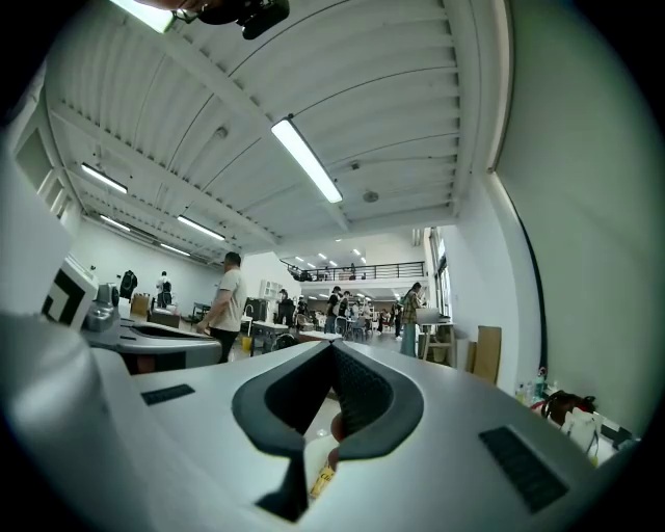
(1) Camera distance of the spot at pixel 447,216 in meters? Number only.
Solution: 2.18
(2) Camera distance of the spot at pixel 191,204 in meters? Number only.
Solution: 2.46
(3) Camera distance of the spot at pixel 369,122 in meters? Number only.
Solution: 1.21
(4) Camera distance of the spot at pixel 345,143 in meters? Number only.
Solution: 1.47
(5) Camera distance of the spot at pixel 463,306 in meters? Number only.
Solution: 2.09
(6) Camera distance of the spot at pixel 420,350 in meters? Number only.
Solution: 2.75
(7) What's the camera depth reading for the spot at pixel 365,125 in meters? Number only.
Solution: 1.24
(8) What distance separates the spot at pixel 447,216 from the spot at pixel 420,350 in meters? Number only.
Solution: 2.65
